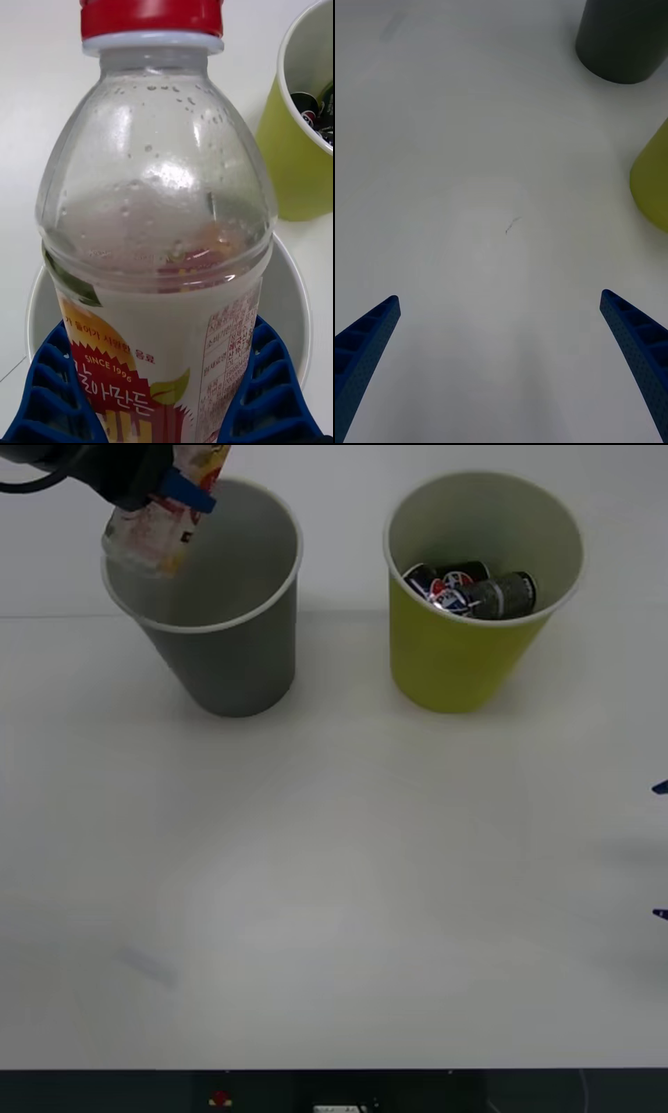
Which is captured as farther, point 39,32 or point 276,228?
point 39,32

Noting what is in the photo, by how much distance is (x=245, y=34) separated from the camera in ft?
1.77

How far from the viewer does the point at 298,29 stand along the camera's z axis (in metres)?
0.27

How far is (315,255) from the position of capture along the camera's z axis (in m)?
0.43

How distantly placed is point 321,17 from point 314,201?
0.19 meters

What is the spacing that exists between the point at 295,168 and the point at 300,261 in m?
0.20

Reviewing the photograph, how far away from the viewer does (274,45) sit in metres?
0.53

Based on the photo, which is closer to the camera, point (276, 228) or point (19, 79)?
point (276, 228)

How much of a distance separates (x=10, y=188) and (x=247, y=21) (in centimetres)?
56.2

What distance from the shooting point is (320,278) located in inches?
16.44

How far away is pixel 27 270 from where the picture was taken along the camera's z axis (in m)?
0.42

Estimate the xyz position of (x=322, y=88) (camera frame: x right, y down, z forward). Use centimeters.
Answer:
(21.3, -18.3, 36.6)

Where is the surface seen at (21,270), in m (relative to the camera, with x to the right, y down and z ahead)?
(-0.226, 0.075, 0.426)

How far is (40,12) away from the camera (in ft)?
1.86

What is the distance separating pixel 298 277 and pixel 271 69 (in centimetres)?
46.8

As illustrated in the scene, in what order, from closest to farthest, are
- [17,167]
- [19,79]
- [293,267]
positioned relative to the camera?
[293,267], [17,167], [19,79]

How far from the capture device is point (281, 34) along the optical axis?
535 mm

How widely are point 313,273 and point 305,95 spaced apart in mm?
260

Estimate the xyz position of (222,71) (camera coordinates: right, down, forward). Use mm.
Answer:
(108, -289, 516)

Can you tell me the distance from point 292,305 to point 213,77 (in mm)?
458

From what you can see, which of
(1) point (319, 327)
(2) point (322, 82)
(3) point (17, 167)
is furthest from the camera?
(3) point (17, 167)

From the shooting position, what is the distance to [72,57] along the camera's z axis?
1.751ft

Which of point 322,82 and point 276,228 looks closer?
point 322,82
